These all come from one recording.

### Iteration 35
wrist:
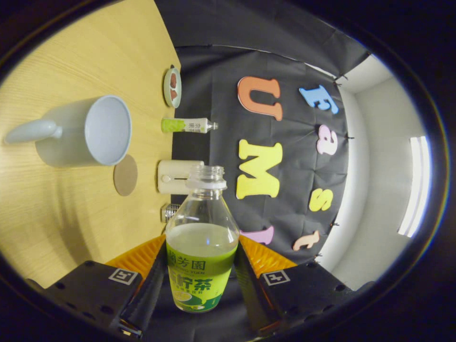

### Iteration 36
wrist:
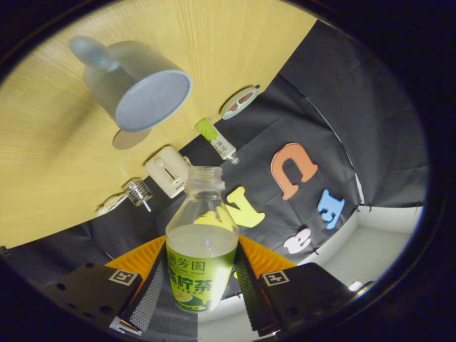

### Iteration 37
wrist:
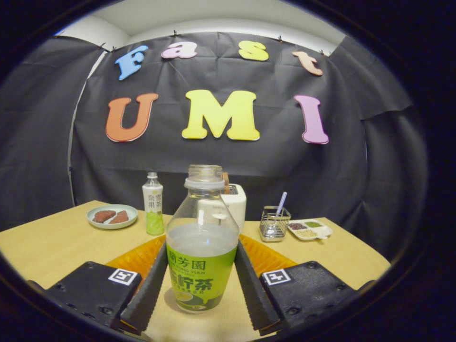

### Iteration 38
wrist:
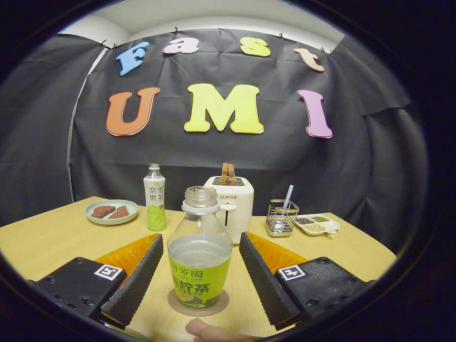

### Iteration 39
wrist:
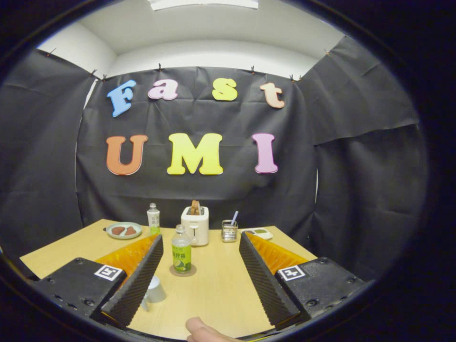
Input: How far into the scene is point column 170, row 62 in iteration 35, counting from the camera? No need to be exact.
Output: The distance from the camera to point column 170, row 62 in iteration 35 is 51cm.
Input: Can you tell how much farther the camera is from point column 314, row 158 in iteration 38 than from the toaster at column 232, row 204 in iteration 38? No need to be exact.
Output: The depth of point column 314, row 158 in iteration 38 minus the depth of the toaster at column 232, row 204 in iteration 38 comes out to 29cm.
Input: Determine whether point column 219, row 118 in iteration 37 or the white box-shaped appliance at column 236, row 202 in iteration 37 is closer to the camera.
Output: From the camera's viewpoint, the closer of point column 219, row 118 in iteration 37 and the white box-shaped appliance at column 236, row 202 in iteration 37 is the white box-shaped appliance at column 236, row 202 in iteration 37.
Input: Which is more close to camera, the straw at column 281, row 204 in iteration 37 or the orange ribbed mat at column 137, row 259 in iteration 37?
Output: Depth-wise, of the straw at column 281, row 204 in iteration 37 and the orange ribbed mat at column 137, row 259 in iteration 37, the nearer is the orange ribbed mat.
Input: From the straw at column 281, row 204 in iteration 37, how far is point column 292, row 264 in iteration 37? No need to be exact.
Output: Going straight from the straw at column 281, row 204 in iteration 37 to point column 292, row 264 in iteration 37 covers 44cm.
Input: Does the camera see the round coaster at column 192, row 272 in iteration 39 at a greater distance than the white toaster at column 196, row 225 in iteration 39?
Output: No.
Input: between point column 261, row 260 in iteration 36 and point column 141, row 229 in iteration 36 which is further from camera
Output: From the camera's viewpoint, the farther of point column 261, row 260 in iteration 36 and point column 141, row 229 in iteration 36 is point column 141, row 229 in iteration 36.
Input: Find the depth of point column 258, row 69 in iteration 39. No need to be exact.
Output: The depth of point column 258, row 69 in iteration 39 is 106cm.
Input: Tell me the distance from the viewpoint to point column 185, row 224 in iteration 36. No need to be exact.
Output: Point column 185, row 224 in iteration 36 lies at roughly 10cm from the camera.
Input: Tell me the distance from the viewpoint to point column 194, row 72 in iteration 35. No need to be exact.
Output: The camera sees point column 194, row 72 in iteration 35 at a depth of 68cm.
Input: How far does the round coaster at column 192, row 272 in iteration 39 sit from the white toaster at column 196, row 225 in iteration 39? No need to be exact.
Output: In the real scene, the white toaster at column 196, row 225 in iteration 39 and the round coaster at column 192, row 272 in iteration 39 are separated by 25cm, point to point.
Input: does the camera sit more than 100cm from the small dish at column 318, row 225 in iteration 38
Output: No.
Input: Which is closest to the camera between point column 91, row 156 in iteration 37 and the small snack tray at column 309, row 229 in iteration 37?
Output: Point column 91, row 156 in iteration 37 and the small snack tray at column 309, row 229 in iteration 37 differ in depth, and the closer of them is the small snack tray at column 309, row 229 in iteration 37.
